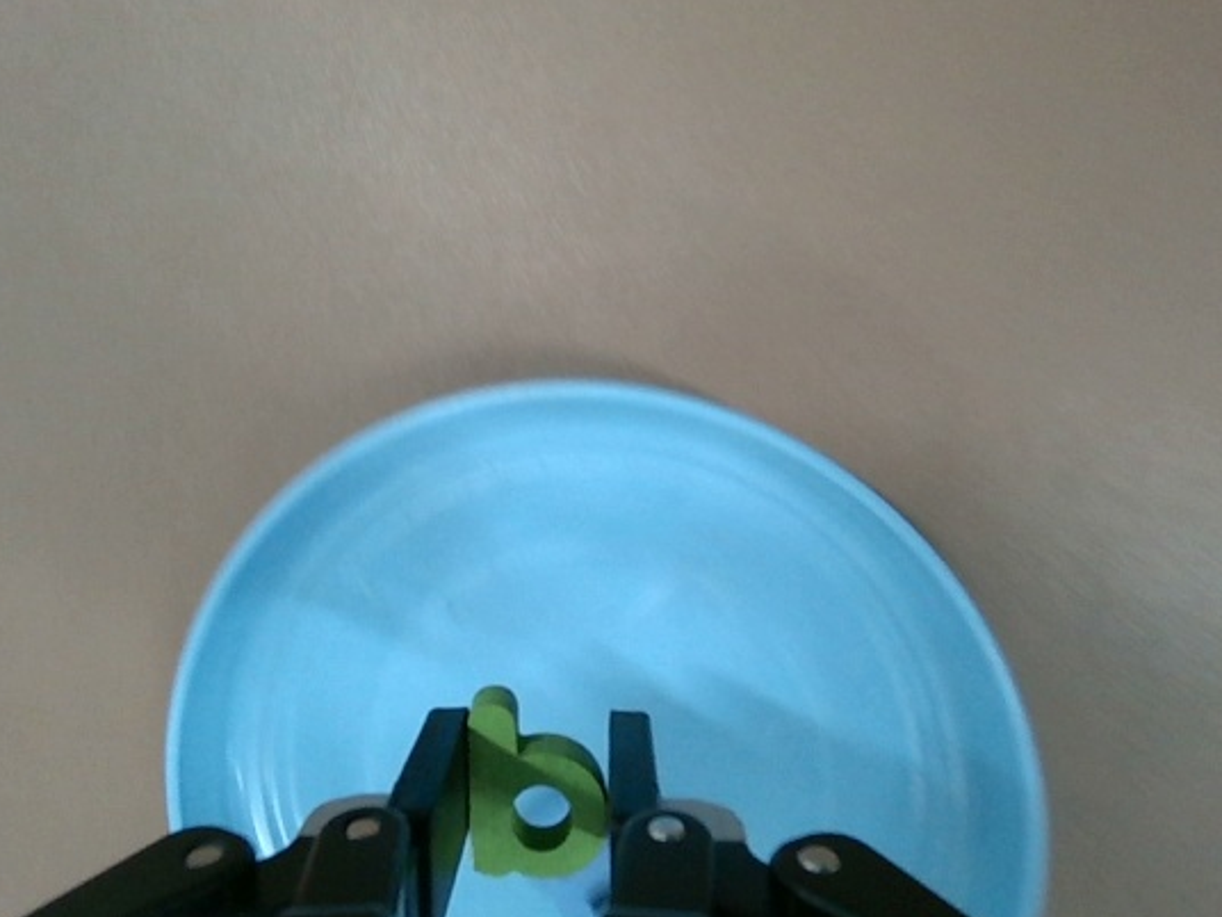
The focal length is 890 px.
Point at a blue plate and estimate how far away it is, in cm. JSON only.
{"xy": [596, 548], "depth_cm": 20.9}
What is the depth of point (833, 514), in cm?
18.9
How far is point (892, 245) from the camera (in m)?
0.199
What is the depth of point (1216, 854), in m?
0.205
